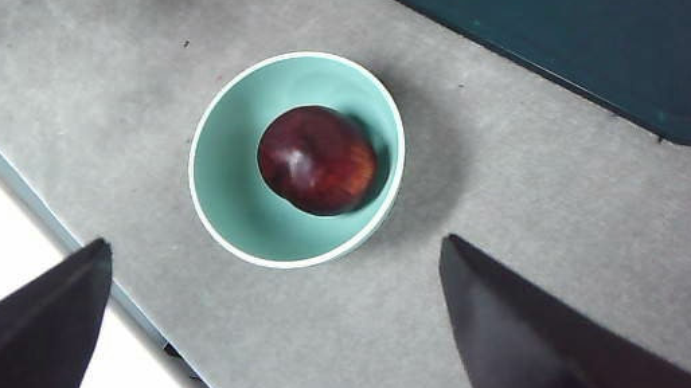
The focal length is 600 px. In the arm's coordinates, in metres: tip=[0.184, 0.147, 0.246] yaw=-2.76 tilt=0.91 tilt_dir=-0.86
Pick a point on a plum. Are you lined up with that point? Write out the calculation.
Plum: at (316, 159)
Where the gripper would land if it went straight down: (441, 356)
Error right in the picture ≈ -0.042 m
Error up in the picture ≈ 0.090 m
Picture right, in the arm's axes = (cos(yaw), sin(yaw)) = (cos(-2.76), sin(-2.76)) = (-0.928, -0.372)
Picture up, in the arm's axes = (-sin(yaw), cos(yaw)) = (0.372, -0.928)
Move = error right * picture right + error up * picture up = -0.042 * (-0.928, -0.372) + 0.090 * (0.372, -0.928) = (0.072, -0.068) m
Target = tip + move = (0.184, 0.147) + (0.072, -0.068) = (0.256, 0.079) m
Distance to move = sqrt(0.072^2 + (-0.068)^2) = 0.099 m
Lined up (within 0.02 m)? 0.099 >= 0.02, so no
